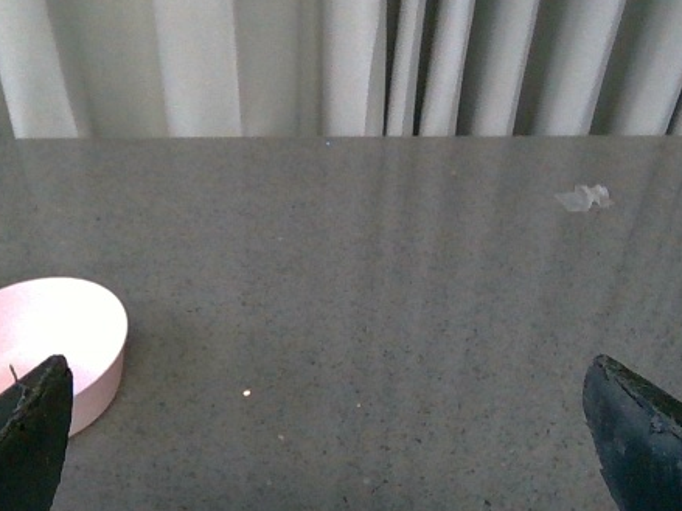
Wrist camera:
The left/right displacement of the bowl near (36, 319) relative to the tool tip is 6.9 inches left.
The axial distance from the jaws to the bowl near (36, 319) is 10.4 inches.
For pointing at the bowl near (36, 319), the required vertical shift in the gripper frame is down.
